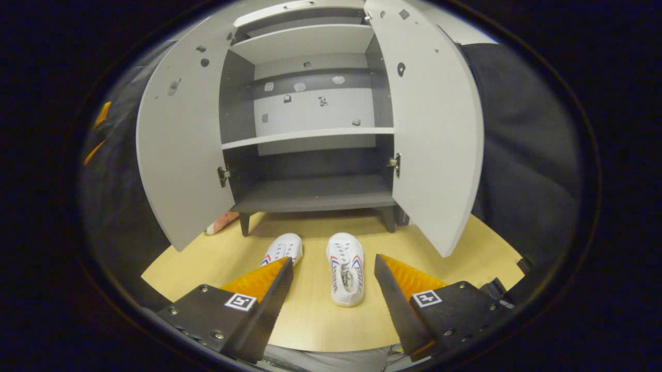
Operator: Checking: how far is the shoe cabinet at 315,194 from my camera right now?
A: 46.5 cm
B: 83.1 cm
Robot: A
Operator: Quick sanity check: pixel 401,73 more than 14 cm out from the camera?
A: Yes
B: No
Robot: A
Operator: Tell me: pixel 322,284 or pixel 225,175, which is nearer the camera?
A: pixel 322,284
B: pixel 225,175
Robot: A
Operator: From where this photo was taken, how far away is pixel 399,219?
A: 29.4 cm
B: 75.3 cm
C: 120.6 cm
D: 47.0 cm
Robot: D
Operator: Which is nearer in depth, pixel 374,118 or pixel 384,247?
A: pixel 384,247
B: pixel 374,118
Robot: A
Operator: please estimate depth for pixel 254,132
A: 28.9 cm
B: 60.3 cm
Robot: B
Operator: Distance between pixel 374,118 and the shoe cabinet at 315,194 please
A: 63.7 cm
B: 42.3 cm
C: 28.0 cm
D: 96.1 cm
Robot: B
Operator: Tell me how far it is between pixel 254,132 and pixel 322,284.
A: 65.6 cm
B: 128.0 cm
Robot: A
